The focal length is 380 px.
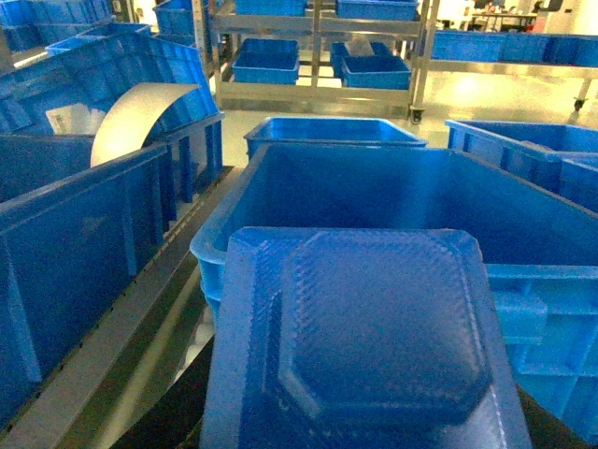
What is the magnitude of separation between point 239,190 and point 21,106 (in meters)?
0.484

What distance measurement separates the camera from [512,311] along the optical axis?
0.205 m

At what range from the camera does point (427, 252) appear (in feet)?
0.216

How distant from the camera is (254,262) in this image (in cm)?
6.6

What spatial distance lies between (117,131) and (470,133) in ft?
2.312

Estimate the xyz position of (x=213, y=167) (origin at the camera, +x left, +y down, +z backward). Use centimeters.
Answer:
(23.1, -16.1, -93.3)

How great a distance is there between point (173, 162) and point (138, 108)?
0.416 feet

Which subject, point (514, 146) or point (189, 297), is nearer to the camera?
point (189, 297)

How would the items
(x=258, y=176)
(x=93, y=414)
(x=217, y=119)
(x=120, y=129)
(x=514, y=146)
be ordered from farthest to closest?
(x=217, y=119)
(x=514, y=146)
(x=120, y=129)
(x=258, y=176)
(x=93, y=414)

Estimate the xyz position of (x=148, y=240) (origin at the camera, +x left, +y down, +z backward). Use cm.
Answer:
(22.9, 1.1, -54.2)

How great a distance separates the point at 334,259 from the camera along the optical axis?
6.5 centimetres

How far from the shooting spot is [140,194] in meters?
0.503

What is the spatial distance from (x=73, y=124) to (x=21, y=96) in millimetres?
79

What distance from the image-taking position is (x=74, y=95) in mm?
592

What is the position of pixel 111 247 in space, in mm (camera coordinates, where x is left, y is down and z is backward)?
(228, 17, -439)

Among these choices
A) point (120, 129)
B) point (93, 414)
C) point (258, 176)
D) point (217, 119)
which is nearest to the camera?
point (93, 414)

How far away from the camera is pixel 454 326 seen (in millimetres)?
61

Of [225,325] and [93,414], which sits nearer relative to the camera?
[225,325]

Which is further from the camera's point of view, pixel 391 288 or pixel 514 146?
pixel 514 146

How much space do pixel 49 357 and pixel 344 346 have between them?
0.369 metres

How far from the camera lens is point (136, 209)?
0.496m

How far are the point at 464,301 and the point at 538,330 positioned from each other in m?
0.183

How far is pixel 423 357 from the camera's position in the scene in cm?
6.0
